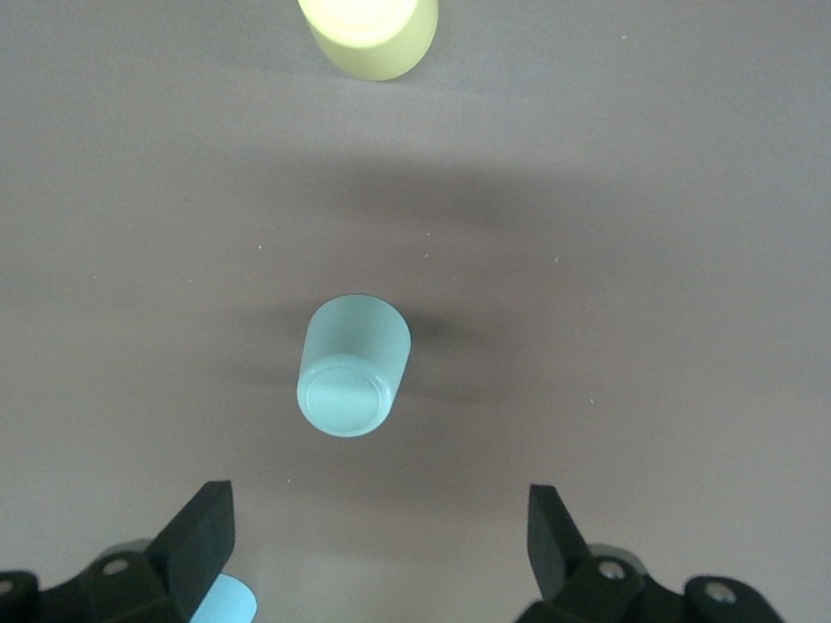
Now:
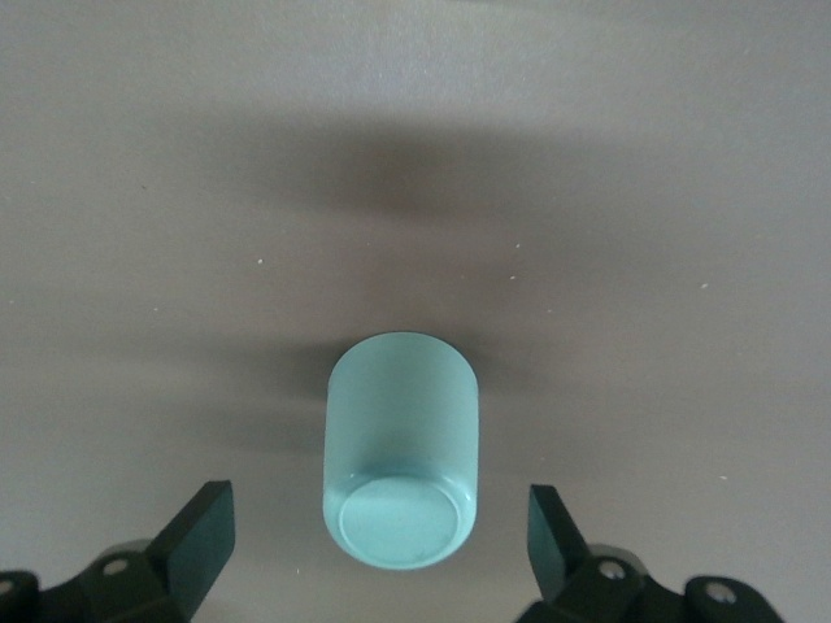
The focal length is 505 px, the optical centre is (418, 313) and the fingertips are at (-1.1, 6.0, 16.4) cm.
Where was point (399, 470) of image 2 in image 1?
[345, 365]
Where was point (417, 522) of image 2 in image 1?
[356, 402]
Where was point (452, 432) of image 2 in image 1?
[384, 353]
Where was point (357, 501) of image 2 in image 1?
[317, 386]
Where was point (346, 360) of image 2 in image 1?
[320, 310]
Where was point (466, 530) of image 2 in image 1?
[388, 410]
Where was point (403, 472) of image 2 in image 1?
[348, 367]
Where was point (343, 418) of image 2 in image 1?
[313, 342]
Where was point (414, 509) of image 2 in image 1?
[354, 392]
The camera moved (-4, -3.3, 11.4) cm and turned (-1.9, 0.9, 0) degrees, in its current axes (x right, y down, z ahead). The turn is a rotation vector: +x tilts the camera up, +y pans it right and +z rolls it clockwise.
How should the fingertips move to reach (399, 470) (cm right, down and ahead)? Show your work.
Match in image 1: (345, 365)
Lens distortion: small
Corrected for the turn = (345, 365) rotated by (1.9, -0.9, 0) degrees = (337, 348)
Shift in y = 348 − 470 = -122 px
Pixels from centre = 348 − 313 = 35 px
Depth = (focal length × move down − pixels from centre × move ahead) ÷ shift = (505 × (-3.3) − 35 × 11.4) ÷ (-122) = (-1666.5 − 399) ÷ (-122) = -2065.5 ÷ (-122) = 16.9 cm
Right of the camera = (x − centre x) × depth ÷ focal length = (399 − 418) × 16.9 ÷ 505 = -0.6 cm
Down from the camera = (y − centre y) × depth ÷ focal length = (470 − 313) × 16.9 ÷ 505 = 5.3 cm
From the fingertips = (right, down, depth) − fingertips = (-0.6, 5.3, 16.9) − (-1.1, 6.0, 16.4) = (0.5, -0.7, 0.5) cm
If I closed now, would that point be between the fingertips? maybe
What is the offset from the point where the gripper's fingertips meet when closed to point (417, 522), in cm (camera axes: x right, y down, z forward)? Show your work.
Match in image 1: (356, 402)
Lens distortion: small
Corrected for the turn = (356, 402) rotated by (1.9, -0.9, 0) degrees = (348, 385)
Shift in y = 385 − 522 = -137 px
Pixels from centre = 385 − 313 = 72 px
Depth = (focal length × move down − pixels from centre × move ahead) ÷ shift = (505 × (-3.3) − 72 × 11.4) ÷ (-137) = (-1666.5 − 820.8) ÷ (-137) = -2487.3 ÷ (-137) = 18.2 cm
Right of the camera = (x − centre x) × depth ÷ focal length = (417 − 418) × 18.2 ÷ 505 = 0.0 cm
Down from the camera = (y − centre y) × depth ÷ focal length = (522 − 313) × 18.2 ÷ 505 = 7.5 cm
From the fingertips = (right, down, depth) − fingertips = (0.0, 7.5, 18.2) − (-1.1, 6.0, 16.4) = (1.1, 1.5, 1.8) cm
If I closed now, would that point be between the fingertips? no
